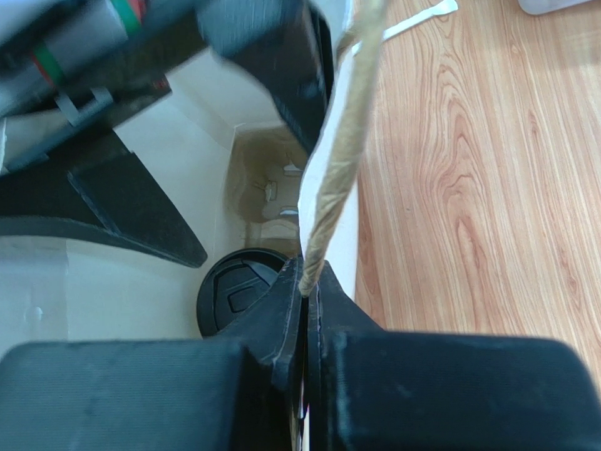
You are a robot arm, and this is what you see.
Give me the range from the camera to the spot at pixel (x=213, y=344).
roughly 3.5 centimeters
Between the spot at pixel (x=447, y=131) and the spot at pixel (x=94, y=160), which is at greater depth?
the spot at pixel (x=447, y=131)
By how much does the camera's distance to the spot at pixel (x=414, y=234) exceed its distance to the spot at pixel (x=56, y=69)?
roughly 28.6 centimeters
